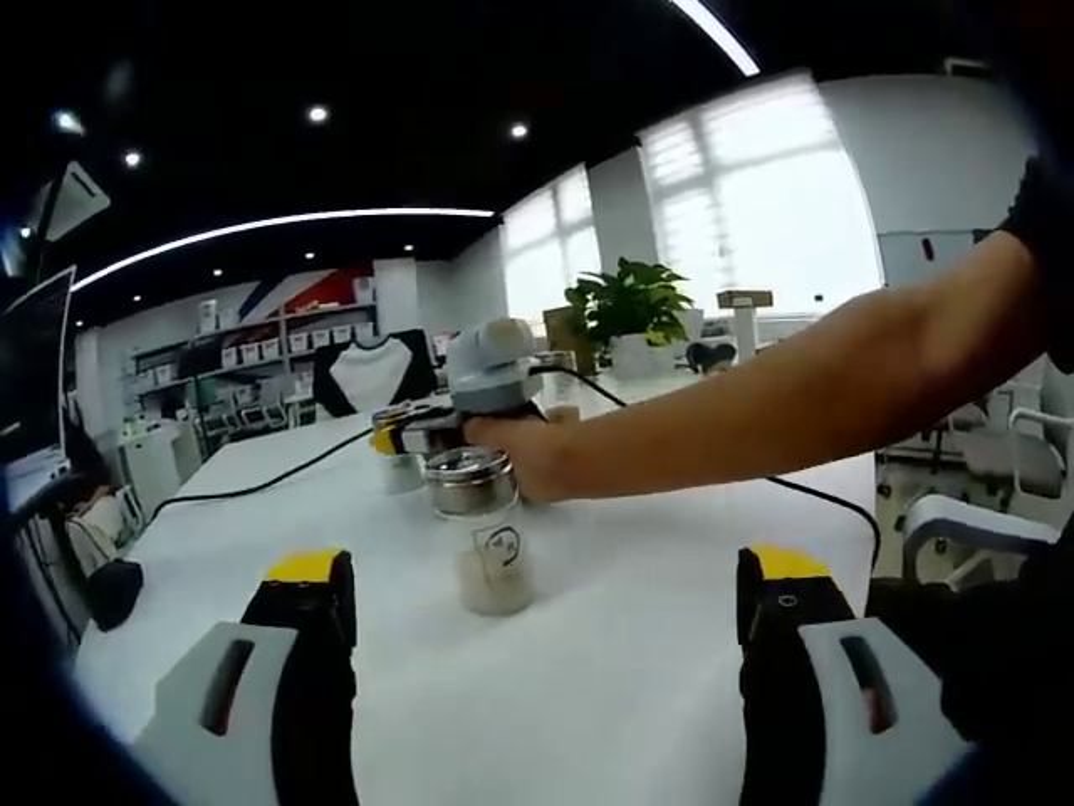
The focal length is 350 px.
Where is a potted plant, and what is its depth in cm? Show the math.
Pixel: (628, 309)
Edge pixels: (600, 274), (669, 342)
Size in pixels = √((669 - 600)² + (342 - 274)²) = 97 px
True size ≈ 29.2 cm
Distance from the camera = focal length × true size / size in pixels = 350 × 29.2 / 97 = 105.4 cm
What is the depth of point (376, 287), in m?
4.56
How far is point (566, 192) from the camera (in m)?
3.19
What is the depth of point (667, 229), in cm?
245.1
